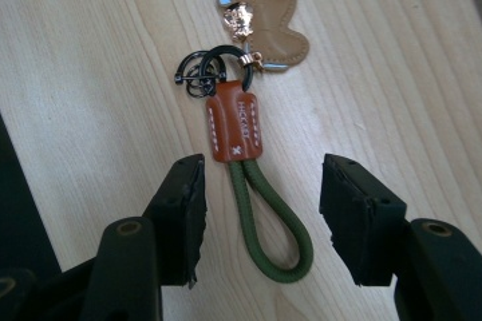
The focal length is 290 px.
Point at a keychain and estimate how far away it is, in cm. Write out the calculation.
Position in the image: (232, 109)
Edges: (209, 51), (305, 275)
Apparent size = √((305 − 209)² + (275 − 51)²) = 244 px
True size ≈ 12.0 cm
Distance from the camera = focal length × true size ÷ apparent size = 290 × 12.0 ÷ 244 = 14.3 cm
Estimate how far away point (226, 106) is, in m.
0.141
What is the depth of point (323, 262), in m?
0.151
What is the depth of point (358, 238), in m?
0.071
